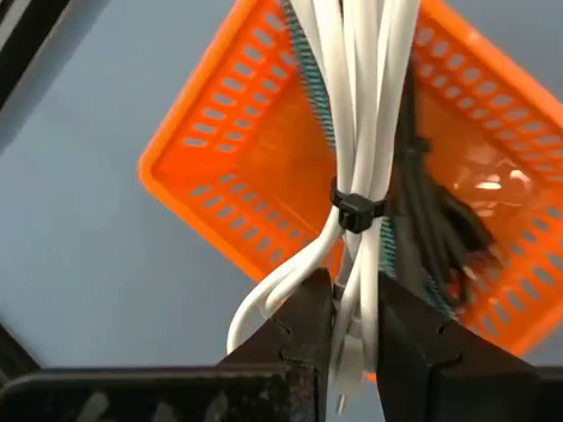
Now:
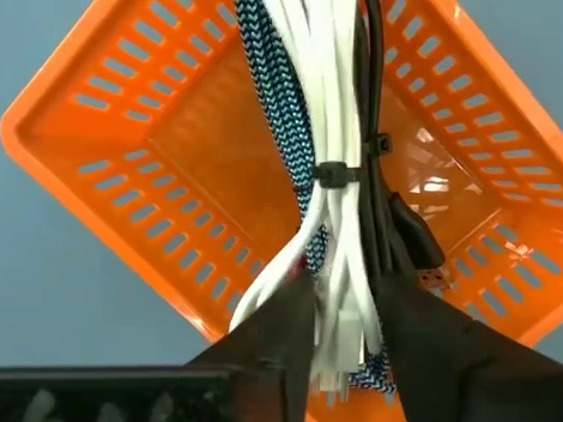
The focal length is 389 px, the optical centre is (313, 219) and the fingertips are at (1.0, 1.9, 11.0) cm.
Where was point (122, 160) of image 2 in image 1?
[219, 183]
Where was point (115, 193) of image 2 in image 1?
[217, 209]
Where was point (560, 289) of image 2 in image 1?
out of view
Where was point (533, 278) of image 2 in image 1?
out of view
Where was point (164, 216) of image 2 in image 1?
[254, 224]
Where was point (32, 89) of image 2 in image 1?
[159, 138]
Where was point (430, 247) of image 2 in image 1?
[479, 232]
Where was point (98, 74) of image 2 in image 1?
[200, 121]
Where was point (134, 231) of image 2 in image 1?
[234, 237]
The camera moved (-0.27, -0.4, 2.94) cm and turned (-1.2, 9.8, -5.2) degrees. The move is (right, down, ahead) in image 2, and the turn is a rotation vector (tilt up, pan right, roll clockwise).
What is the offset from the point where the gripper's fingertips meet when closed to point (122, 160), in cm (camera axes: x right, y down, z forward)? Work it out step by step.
In image 1: (219, 183)
Lens distortion: small
Corrected for the turn = (219, 183) rotated by (1.2, -9.8, 5.2) degrees = (149, 160)
Parallax in x = 149 - 122 = 27 px
Pixels from centre = 149 - 313 = -164 px
Depth = (focal length × move right - pixels from centre × move ahead) / parallax = (389 × (-0.27) - (-164) × 2.94) / 27 = (-105.03 - (-482.16)) / 27 = 377.13 / 27 = 14.0 cm
Right of the camera = (x - centre x) × depth / focal length = (122 - 313) × 14.0 / 389 = -6.9 cm
Down from the camera = (y - centre y) × depth / focal length = (160 - 219) × 14.0 / 389 = -2.1 cm
Offset = (right, down, depth) - fingertips = (-6.9, -2.1, 14.0) - (1.0, 1.9, 11.0) = (-7.9, -4.0, 3.0) cm
Between the fingers? no
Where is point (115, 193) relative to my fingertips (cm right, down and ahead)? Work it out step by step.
In image 1: (217, 209)
Lens distortion: small
Corrected for the turn = (217, 209) rotated by (1.2, -9.8, 5.2) degrees = (144, 188)
Parallax in x = 144 - 115 = 29 px
Pixels from centre = 144 - 313 = -169 px
Depth = (focal length × move right - pixels from centre × move ahead) / parallax = (389 × (-0.27) - (-169) × 2.94) / 29 = (-105.03 - (-496.86)) / 29 = 391.83 / 29 = 13.5 cm
Right of the camera = (x - centre x) × depth / focal length = (115 - 313) × 13.5 / 389 = -6.9 cm
Down from the camera = (y - centre y) × depth / focal length = (193 - 219) × 13.5 / 389 = -0.9 cm
Offset = (right, down, depth) - fingertips = (-6.9, -0.9, 13.5) - (1.0, 1.9, 11.0) = (-7.9, -2.8, 2.5) cm
Between the fingers? no
